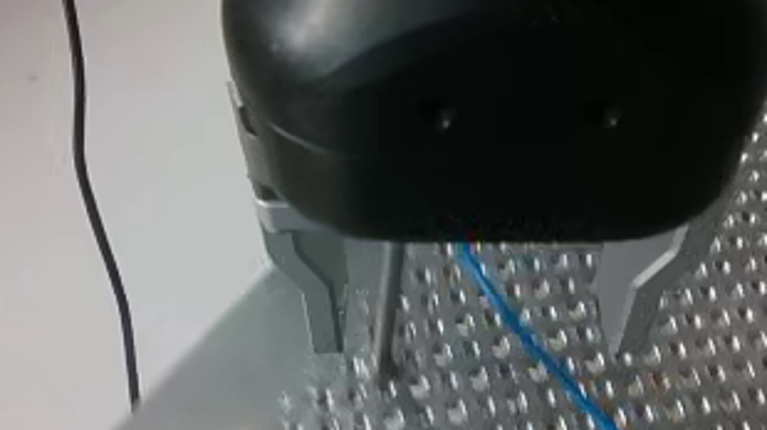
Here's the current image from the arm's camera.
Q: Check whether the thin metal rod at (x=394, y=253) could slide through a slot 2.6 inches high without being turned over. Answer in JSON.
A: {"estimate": false}
